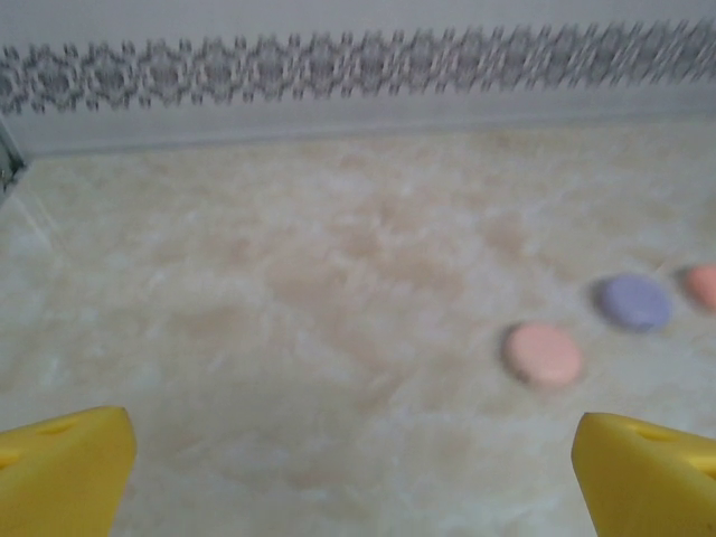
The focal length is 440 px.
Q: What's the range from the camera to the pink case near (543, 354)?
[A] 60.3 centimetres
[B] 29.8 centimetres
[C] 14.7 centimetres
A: B
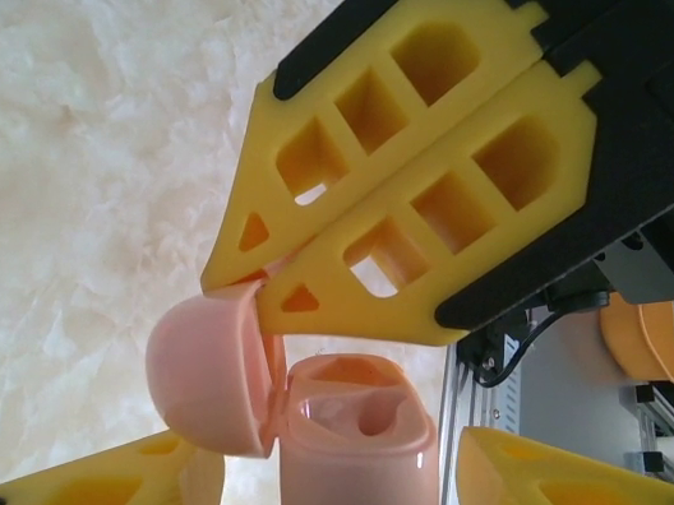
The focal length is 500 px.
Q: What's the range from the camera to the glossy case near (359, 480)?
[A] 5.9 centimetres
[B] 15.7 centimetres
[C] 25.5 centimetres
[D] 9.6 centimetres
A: A
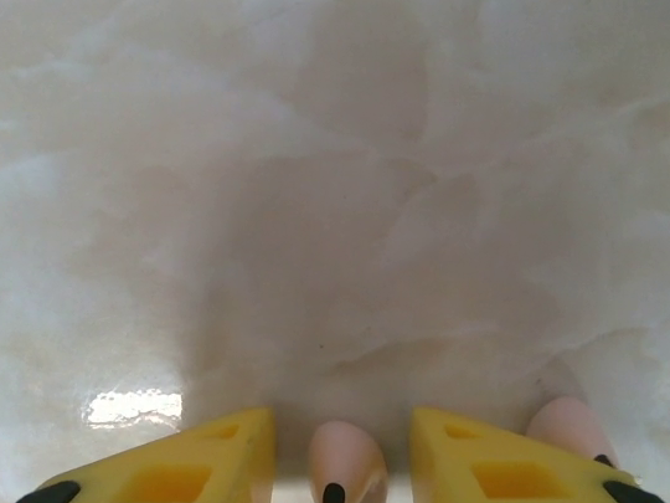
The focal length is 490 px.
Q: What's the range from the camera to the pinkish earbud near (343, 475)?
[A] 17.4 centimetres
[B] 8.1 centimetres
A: B
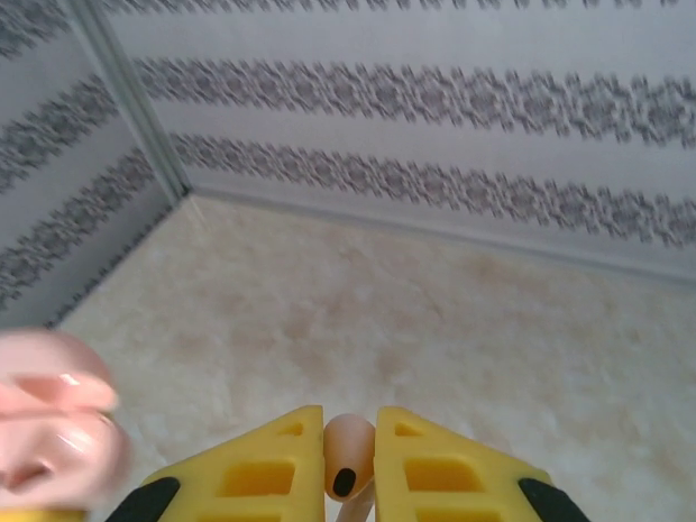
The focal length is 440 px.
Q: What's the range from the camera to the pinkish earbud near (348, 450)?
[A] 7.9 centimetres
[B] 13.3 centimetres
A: A
